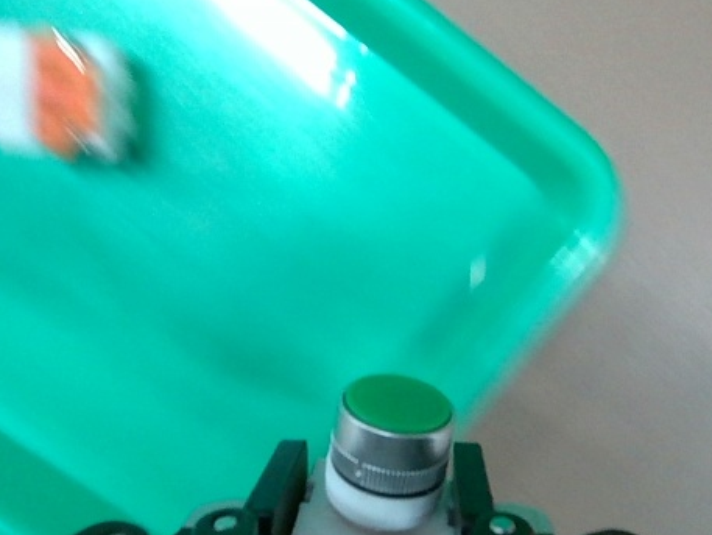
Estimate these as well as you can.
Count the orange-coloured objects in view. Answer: There is one orange-coloured object.
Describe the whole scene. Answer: A shiny green tray with rounded corners sits on a plain greyish surface. At the bottom, a black gripper holds a cylindrical metal-and-white item with a green top. A blurry orange, white and grey object is near the left edge.
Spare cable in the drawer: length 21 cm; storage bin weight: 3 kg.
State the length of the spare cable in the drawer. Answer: The spare cable is 21 cm long.
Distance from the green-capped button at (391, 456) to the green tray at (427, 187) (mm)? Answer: 120 mm.
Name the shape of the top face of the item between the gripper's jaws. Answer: Round, like a disc.
